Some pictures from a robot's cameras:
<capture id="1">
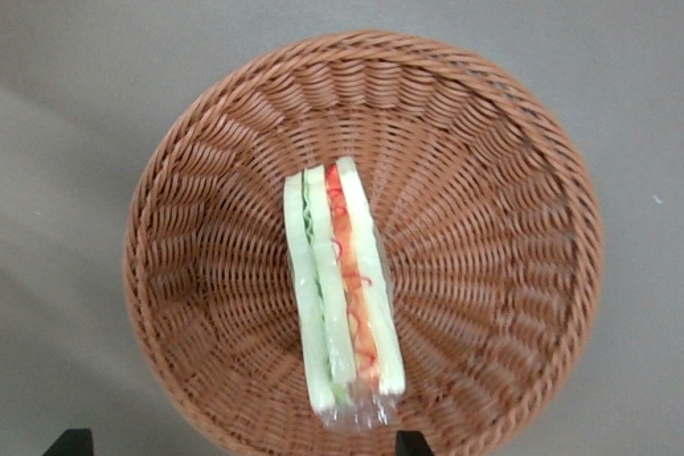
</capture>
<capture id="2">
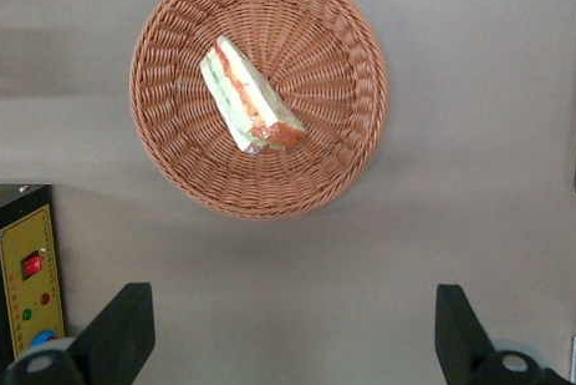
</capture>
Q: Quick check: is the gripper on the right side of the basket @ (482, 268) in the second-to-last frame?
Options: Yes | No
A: No
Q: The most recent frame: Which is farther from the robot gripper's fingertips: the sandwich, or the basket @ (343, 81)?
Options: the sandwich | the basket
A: the basket
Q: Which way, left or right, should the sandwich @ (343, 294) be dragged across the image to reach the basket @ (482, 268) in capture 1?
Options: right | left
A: right
